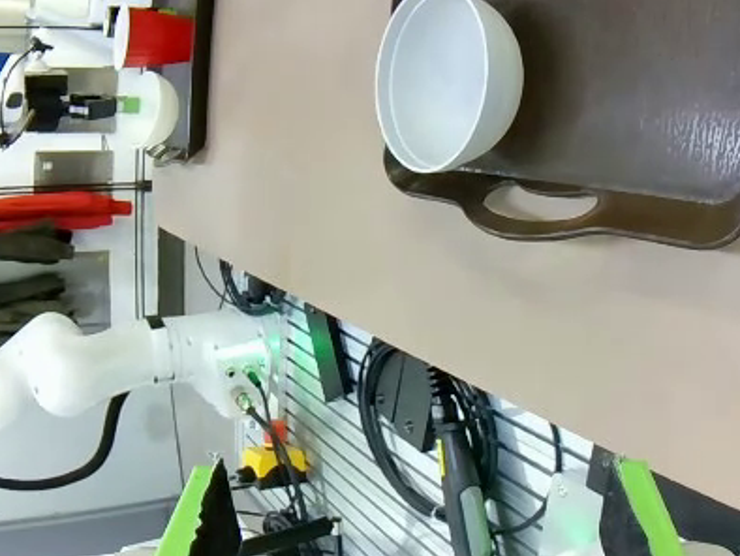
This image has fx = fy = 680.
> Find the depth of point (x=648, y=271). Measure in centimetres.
32.9
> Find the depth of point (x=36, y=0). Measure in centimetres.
327.2
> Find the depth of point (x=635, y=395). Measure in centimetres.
34.0
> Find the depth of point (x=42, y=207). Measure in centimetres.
356.8
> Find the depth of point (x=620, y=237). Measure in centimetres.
31.0
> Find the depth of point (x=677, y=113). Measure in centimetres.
30.3
